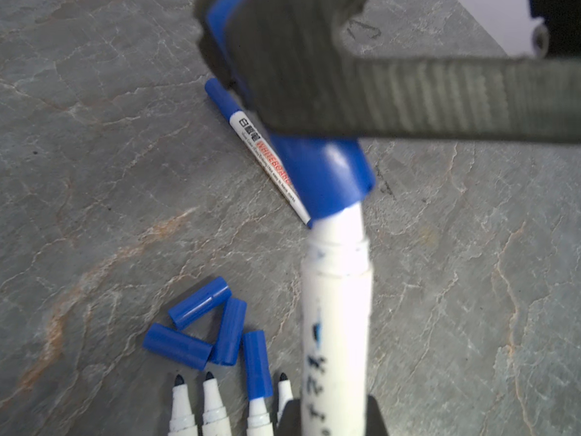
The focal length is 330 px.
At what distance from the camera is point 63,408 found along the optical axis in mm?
168

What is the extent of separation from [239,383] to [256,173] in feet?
0.446

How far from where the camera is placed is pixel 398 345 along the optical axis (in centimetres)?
22.3

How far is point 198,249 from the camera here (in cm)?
21.9

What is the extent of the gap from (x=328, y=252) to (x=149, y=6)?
1.080 ft

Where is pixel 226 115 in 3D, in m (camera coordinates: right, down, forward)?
(-0.048, -0.073, 0.265)

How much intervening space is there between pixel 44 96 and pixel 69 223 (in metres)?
0.092

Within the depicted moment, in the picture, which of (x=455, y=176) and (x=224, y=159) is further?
(x=455, y=176)

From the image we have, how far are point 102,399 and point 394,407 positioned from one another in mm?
166

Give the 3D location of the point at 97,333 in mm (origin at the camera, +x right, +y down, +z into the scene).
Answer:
(-101, 58, 186)

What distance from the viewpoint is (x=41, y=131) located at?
9.04 inches

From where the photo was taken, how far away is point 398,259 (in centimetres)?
25.5

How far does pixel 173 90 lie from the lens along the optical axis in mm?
271

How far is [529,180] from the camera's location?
348 mm

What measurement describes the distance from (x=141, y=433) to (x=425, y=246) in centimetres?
22.6

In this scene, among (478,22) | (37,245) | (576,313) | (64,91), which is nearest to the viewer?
(37,245)

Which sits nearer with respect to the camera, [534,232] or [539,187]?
[534,232]

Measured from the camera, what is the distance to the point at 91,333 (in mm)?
185

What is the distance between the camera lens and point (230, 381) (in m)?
0.190

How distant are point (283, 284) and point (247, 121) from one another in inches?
4.66

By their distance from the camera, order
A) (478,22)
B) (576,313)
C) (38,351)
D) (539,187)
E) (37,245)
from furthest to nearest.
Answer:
(478,22) > (539,187) > (576,313) > (37,245) > (38,351)

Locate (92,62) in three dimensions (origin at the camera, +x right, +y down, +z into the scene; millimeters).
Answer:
(-143, -106, 264)

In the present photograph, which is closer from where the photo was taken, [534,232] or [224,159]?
[224,159]
